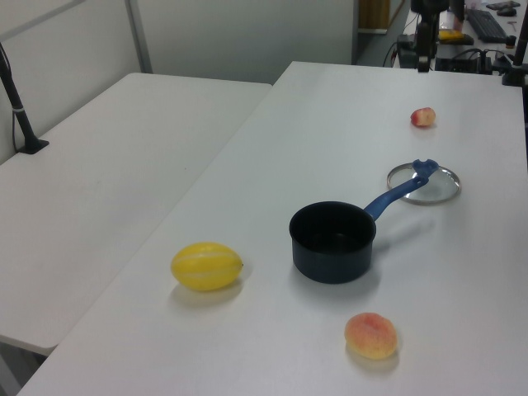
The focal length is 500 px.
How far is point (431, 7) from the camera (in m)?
0.98
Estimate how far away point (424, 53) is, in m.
0.99
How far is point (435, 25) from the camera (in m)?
1.01
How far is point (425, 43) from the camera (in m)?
1.02
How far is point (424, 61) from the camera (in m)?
1.02
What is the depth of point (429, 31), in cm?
97.3
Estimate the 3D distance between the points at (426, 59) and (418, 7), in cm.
10.3
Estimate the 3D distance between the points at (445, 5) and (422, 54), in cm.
9.9
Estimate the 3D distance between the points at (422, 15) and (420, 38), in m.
0.05
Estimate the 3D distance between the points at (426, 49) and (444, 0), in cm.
9.8
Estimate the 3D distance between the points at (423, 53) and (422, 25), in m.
0.05
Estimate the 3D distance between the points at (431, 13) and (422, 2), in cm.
2.9
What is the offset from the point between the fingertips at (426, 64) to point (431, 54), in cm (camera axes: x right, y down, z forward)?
1.9, -3.1, 2.7
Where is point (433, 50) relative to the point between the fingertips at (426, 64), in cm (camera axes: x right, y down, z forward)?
2.1, -3.6, 2.2
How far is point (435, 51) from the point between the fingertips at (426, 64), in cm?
4.7
